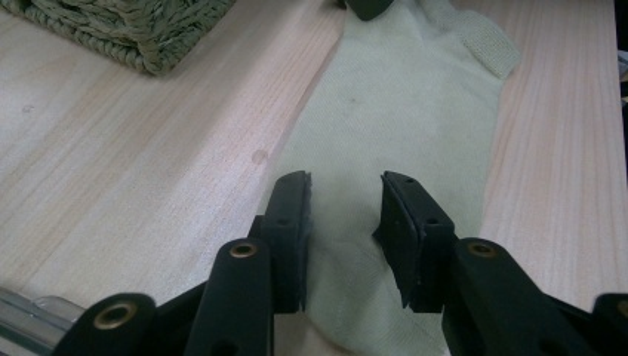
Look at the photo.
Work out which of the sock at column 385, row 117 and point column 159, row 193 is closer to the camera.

point column 159, row 193

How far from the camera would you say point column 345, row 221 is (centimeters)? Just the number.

10.1

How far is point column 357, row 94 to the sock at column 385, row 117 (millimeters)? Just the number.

16

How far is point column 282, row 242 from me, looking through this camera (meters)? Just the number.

0.069

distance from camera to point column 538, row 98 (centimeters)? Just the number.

16.0

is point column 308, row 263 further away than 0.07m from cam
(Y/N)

Y

